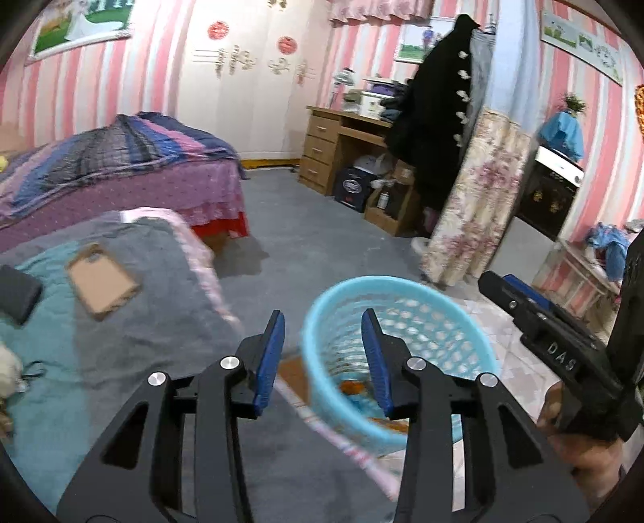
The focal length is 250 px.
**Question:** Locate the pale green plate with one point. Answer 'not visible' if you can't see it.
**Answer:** not visible

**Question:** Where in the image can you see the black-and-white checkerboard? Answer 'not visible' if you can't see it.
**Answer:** not visible

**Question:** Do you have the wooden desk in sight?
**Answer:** Yes

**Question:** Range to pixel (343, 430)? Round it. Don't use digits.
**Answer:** Eighteen centimetres

